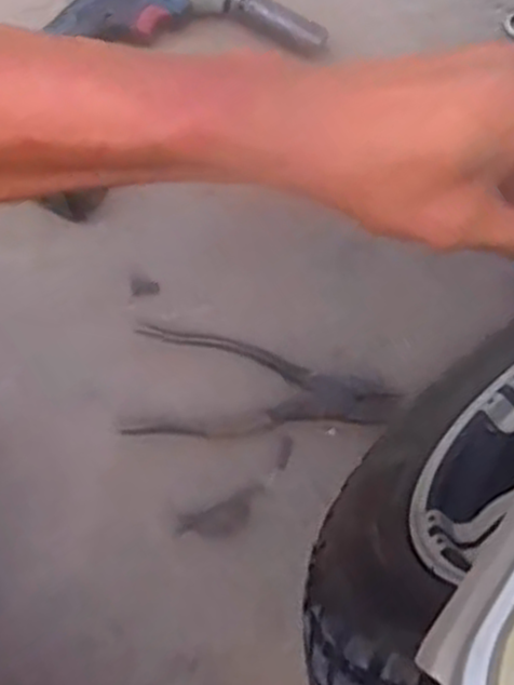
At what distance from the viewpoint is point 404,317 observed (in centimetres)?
61.0

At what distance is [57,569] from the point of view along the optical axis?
57.7cm

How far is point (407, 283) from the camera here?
618mm

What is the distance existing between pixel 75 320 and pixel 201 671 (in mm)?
246

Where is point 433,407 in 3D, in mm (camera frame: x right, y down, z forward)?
(97, 35, 459)

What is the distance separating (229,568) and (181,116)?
37.0 centimetres

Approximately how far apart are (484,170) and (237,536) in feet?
1.180

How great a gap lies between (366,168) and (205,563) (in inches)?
14.25

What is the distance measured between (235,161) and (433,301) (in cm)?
34.3

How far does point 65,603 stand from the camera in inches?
22.68

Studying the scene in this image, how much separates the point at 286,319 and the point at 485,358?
17.5 cm

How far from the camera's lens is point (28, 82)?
294 mm

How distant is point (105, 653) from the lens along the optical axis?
0.577 metres

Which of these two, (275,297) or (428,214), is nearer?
(428,214)

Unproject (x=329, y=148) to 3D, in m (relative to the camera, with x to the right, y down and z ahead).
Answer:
(0.027, -0.071, 0.296)

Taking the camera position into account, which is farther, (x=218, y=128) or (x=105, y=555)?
(x=105, y=555)

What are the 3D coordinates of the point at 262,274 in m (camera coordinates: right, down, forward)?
(0.005, -0.051, 0.621)

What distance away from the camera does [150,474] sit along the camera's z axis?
0.587 meters

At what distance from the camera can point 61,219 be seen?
621 mm

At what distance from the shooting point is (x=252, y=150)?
0.298 m

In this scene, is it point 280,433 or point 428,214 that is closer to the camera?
point 428,214
